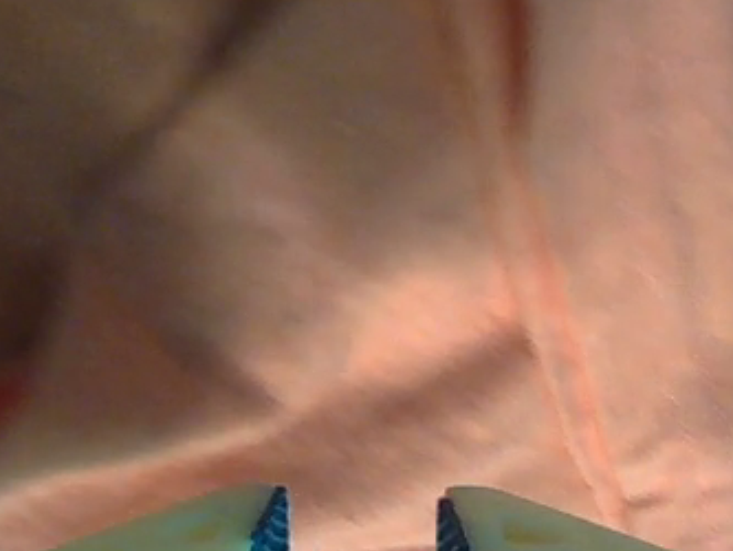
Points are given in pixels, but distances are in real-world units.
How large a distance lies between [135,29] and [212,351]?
45mm

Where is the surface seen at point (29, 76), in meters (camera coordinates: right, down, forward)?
(-0.036, -0.021, 0.089)

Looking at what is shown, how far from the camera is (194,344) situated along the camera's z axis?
11.5 centimetres

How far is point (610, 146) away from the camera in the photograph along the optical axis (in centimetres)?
12.2

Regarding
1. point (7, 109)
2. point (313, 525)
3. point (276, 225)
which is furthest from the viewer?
point (313, 525)

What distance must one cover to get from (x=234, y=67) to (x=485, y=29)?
0.03m

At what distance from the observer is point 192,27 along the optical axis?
0.300 feet

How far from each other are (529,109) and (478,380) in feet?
0.16

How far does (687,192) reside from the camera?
133 millimetres

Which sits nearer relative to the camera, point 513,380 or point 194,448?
point 194,448

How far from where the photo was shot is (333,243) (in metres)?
0.12

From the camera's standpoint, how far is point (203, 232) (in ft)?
0.35

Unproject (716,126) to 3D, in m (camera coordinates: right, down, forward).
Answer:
(0.052, -0.022, 0.126)

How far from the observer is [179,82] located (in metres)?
0.10

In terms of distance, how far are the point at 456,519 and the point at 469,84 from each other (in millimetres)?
53

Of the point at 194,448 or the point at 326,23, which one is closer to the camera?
the point at 326,23

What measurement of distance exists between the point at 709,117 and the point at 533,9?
0.123 ft

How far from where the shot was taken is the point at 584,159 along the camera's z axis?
12.2 centimetres

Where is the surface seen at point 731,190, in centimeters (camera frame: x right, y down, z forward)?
(5.8, -1.3, 13.5)

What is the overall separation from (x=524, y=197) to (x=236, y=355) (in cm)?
4.6

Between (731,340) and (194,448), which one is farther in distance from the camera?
(731,340)

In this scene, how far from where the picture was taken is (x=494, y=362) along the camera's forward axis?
141 millimetres

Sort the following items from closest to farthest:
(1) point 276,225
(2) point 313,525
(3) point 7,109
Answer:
(3) point 7,109
(1) point 276,225
(2) point 313,525
